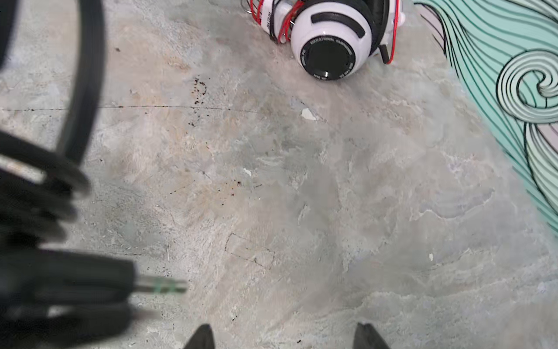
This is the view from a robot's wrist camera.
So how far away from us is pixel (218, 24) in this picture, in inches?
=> about 14.9 inches
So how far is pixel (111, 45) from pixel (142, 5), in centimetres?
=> about 6.3 centimetres
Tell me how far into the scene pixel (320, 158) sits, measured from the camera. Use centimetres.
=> about 38.1 centimetres
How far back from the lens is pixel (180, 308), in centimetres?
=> about 28.7 centimetres
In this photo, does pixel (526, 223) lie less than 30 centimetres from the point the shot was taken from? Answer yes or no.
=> no
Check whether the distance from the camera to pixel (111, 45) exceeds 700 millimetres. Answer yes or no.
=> no
